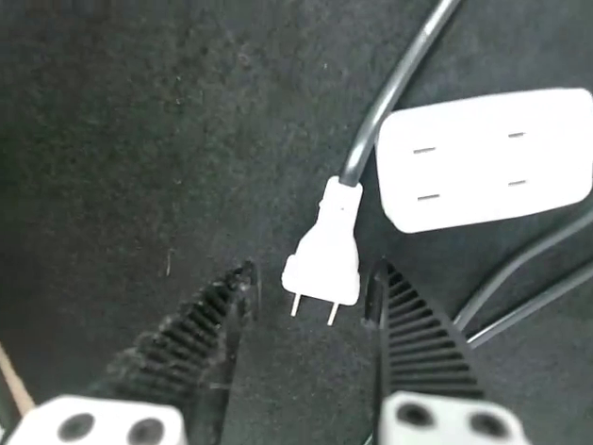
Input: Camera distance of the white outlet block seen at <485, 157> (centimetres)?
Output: 9.9cm
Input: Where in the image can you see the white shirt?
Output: no white shirt in view
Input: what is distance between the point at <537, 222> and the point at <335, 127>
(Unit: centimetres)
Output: 6.8cm
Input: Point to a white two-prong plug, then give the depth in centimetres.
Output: <324, 256>, 12.4cm
